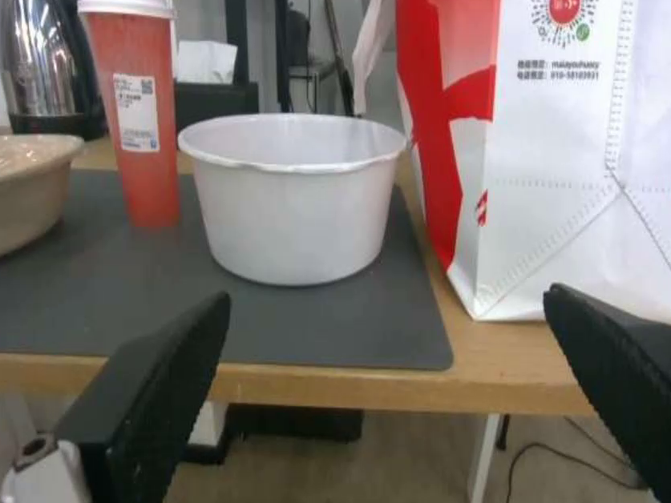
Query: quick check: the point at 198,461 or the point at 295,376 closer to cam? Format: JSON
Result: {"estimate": "point at 295,376"}
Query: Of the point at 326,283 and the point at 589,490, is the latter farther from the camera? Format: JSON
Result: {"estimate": true}
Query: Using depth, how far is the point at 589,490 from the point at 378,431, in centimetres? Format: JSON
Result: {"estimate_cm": 68.9}
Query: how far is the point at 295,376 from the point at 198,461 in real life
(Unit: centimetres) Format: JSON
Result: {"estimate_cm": 112.7}
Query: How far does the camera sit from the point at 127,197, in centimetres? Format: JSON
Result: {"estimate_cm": 46.3}
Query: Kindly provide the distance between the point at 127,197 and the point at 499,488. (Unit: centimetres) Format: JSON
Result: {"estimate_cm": 123.9}
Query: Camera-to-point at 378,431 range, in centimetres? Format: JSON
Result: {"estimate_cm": 136.8}
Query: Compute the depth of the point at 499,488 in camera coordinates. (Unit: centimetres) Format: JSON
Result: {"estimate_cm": 121.0}
